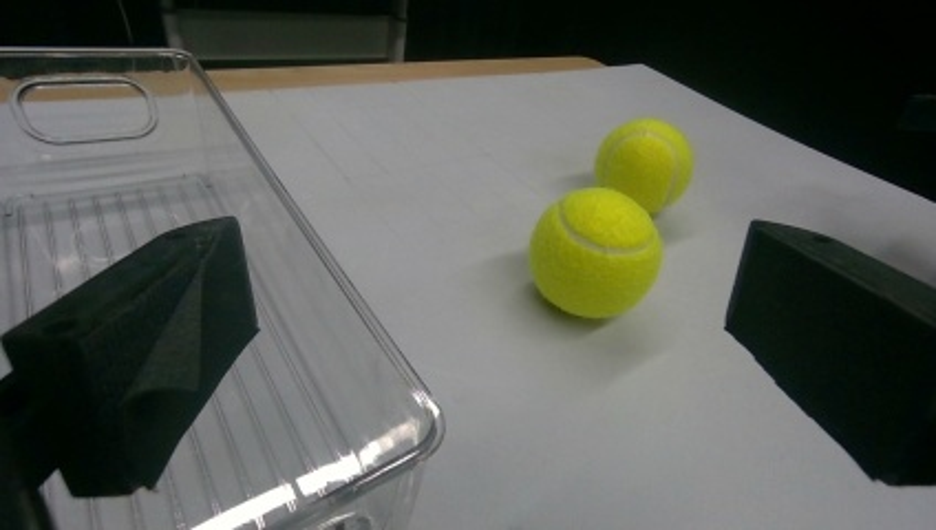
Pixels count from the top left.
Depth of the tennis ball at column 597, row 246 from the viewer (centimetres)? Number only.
22.1
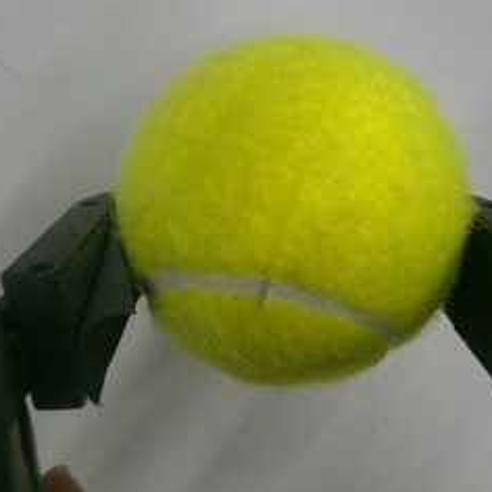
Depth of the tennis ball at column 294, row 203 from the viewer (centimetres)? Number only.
5.8
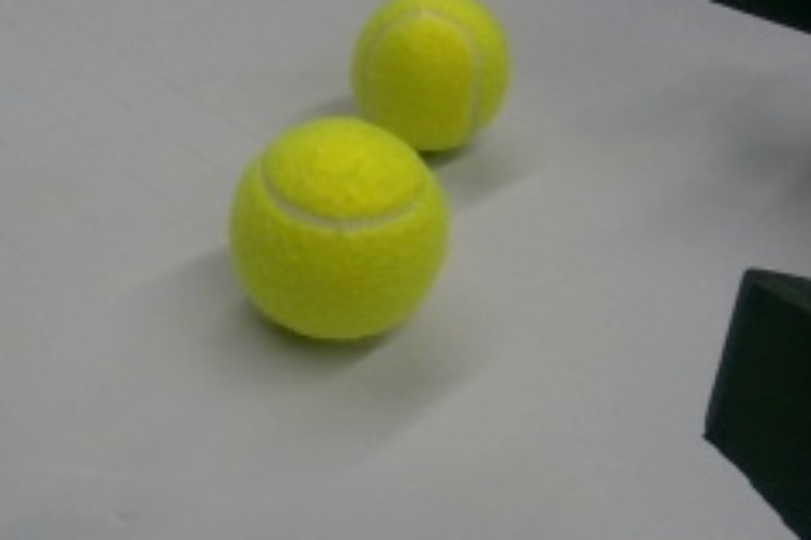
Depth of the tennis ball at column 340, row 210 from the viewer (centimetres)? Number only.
20.1
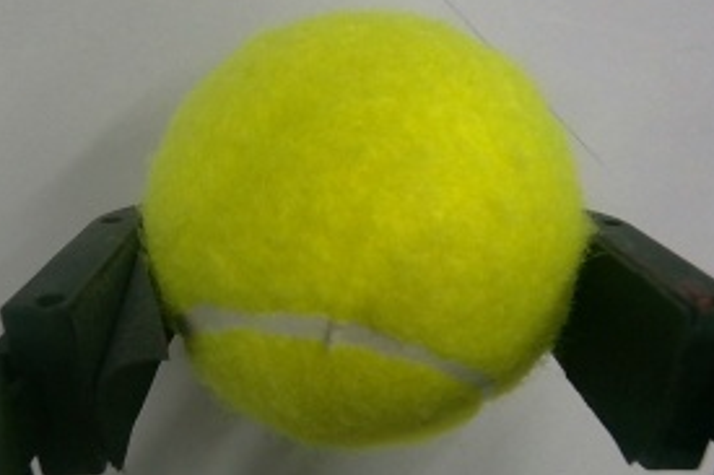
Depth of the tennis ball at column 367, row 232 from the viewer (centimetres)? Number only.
5.8
